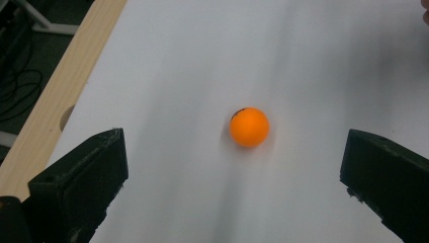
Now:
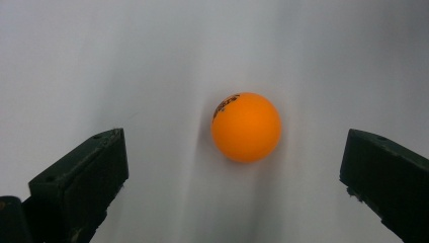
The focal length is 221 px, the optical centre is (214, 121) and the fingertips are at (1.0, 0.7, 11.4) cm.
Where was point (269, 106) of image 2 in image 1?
[263, 116]
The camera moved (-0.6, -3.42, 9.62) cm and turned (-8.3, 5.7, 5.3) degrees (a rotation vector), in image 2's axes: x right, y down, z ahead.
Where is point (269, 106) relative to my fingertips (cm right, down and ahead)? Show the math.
Match in image 1: (263, 116)
Lens distortion: small
Without the rotation = (263, 116) rotated by (8.3, -5.7, -5.3) degrees = (239, 80)
Shift in x = 239 - 269 = -30 px
Pixels from centre = 239 - 214 = 25 px
Depth = (focal length · move right - pixels from centre · move ahead) / shift = (221 · (-0.6) - 25 · 9.62) / (-30) = (-132.6 - 240.5) / (-30) = -373.1 / (-30) = 12.4 cm
Right of the camera = (x - centre x) · depth / focal length = (269 - 214) · 12.4 / 221 = 3.1 cm
Down from the camera = (y - centre y) · depth / focal length = (106 - 121) · 12.4 / 221 = -0.8 cm
From the fingertips = (right, down, depth) - fingertips = (3.1, -0.8, 12.4) - (1.0, 0.7, 11.4) = (2.1, -1.5, 1.0) cm
Is that point where the fingertips would close? maybe
